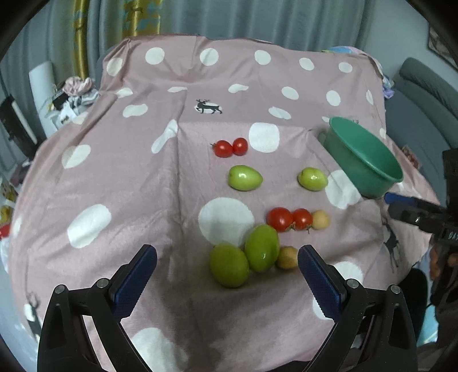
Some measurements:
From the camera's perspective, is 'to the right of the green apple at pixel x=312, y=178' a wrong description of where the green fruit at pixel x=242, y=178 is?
yes

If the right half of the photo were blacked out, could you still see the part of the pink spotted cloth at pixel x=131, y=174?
yes

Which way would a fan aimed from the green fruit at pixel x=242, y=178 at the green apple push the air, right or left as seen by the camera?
right

